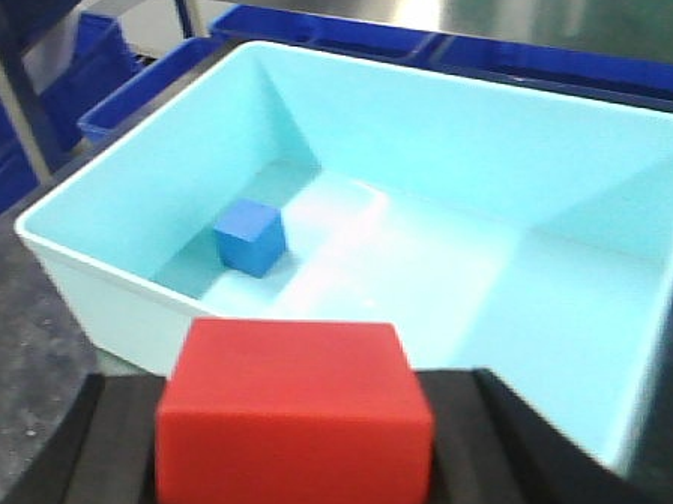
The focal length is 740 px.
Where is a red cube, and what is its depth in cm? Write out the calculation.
Position in the image: (293, 450)
Endpoints: (156, 461), (430, 461)
Size in pixels = 430 − 156 = 274 px
True size ≈ 3.3 cm
Depth = focal length × true size ÷ size in pixels = 740 × 3.3 ÷ 274 = 8.9 cm
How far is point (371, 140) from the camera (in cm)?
53.4
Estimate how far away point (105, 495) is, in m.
0.084
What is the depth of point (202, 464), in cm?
9.0
